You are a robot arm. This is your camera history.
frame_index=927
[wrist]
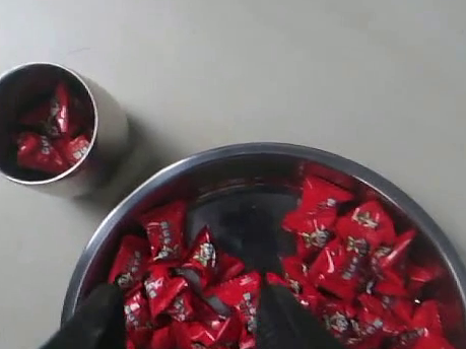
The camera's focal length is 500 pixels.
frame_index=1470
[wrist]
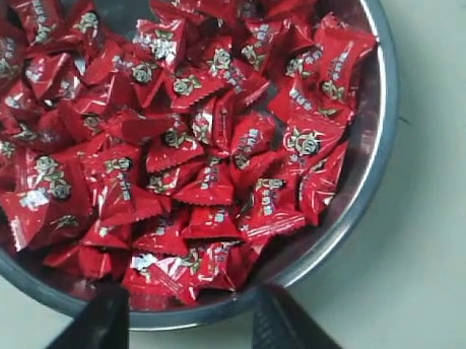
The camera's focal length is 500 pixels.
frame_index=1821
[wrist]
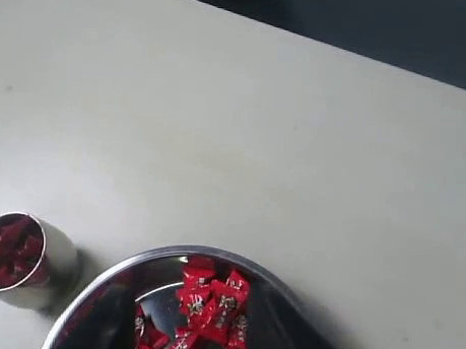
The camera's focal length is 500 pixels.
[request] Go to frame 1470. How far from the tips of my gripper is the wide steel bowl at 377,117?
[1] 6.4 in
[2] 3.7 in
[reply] 1
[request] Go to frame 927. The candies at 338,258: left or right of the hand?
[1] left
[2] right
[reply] 2
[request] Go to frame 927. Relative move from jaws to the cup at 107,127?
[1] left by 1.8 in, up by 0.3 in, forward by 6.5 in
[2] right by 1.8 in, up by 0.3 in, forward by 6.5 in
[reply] 1
